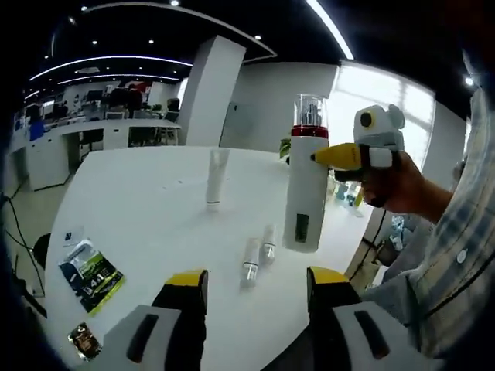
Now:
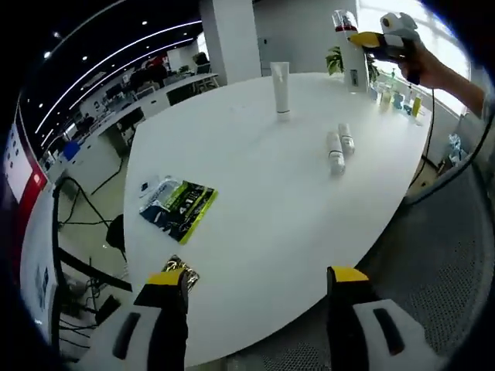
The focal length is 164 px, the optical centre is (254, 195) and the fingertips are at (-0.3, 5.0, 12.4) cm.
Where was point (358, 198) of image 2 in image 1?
[265, 314]
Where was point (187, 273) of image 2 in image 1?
[93, 343]
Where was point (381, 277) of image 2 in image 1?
out of view
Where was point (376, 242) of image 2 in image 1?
[277, 357]
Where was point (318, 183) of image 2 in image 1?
[226, 294]
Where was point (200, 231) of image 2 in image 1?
[107, 311]
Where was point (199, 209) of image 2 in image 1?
[108, 289]
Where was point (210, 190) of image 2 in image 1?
[120, 274]
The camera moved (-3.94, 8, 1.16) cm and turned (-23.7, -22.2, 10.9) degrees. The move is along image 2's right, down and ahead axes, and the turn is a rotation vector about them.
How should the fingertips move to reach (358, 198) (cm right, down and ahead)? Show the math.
In image 1: (265, 314)
Lens distortion: too large to triangulate
Estimated depth ≈ 24.6 cm
Right of the camera ≈ 18.2 cm
Down from the camera ≈ 0.4 cm
From the fingertips = (right, down, depth) - fingertips = (18.2, 0.4, 24.6) - (-0.3, 5.0, 12.4) = (18.5, -4.6, 12.2) cm
Between the fingers? no
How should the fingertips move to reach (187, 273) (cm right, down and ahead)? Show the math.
In image 1: (93, 343)
Lens distortion: too large to triangulate
Estimated depth ≈ 20.5 cm
Right of the camera ≈ -9.8 cm
Down from the camera ≈ 11.3 cm
From the fingertips = (right, down, depth) - fingertips = (-9.8, 11.3, 20.5) - (-0.3, 5.0, 12.4) = (-9.5, 6.3, 8.1) cm
Between the fingers? no
